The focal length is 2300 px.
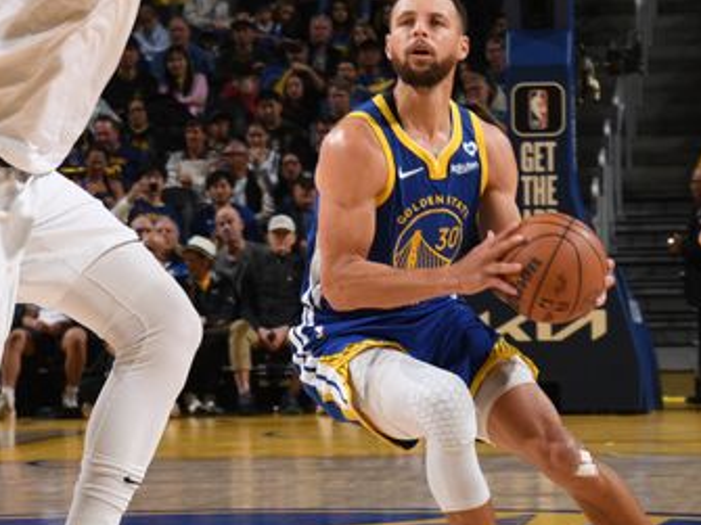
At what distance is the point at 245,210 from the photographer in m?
16.7

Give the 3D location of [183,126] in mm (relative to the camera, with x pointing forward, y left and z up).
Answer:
(18157, 1315, 1070)

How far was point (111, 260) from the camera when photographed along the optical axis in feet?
17.4

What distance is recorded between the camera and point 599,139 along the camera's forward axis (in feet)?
63.4

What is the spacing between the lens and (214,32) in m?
19.2

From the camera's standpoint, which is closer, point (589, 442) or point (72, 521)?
point (72, 521)

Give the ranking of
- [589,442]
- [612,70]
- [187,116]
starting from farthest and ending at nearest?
[187,116] > [612,70] > [589,442]

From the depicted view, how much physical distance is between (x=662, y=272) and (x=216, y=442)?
5.91 metres

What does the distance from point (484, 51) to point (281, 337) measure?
3.61m

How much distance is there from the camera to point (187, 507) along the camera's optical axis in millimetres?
9632

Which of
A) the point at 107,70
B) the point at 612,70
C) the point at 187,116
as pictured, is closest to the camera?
the point at 107,70

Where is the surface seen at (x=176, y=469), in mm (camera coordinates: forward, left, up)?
(11542, 862, -1029)

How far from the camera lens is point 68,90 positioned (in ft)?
16.8

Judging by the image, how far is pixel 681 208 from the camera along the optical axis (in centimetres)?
1868

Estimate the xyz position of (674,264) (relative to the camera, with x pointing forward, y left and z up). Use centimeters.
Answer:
(1820, -257, -2)

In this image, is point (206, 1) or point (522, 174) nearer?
point (522, 174)

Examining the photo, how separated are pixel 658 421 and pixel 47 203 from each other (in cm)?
947

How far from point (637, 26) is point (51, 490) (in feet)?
31.9

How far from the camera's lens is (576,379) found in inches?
588

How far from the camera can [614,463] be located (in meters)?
11.5

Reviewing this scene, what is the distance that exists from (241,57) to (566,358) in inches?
186

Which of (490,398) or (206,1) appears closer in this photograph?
(490,398)

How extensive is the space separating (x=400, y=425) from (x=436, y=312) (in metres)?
0.37
